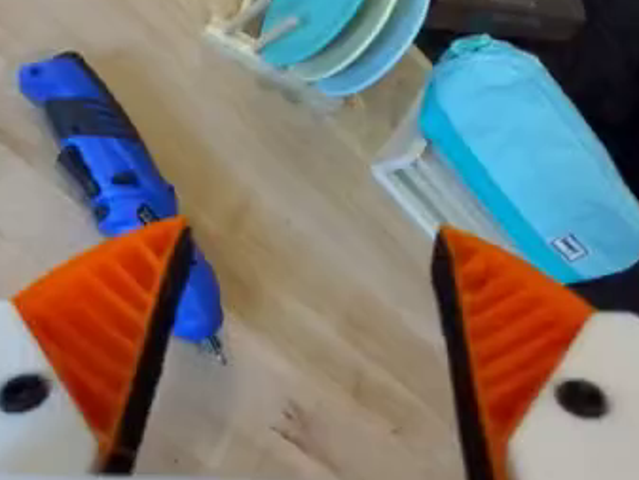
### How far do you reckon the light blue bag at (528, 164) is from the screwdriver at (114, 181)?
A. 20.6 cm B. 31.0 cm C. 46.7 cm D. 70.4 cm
B

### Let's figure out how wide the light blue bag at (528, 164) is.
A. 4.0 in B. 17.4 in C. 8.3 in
A

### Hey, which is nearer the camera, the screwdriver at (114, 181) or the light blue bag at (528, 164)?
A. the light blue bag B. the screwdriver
B

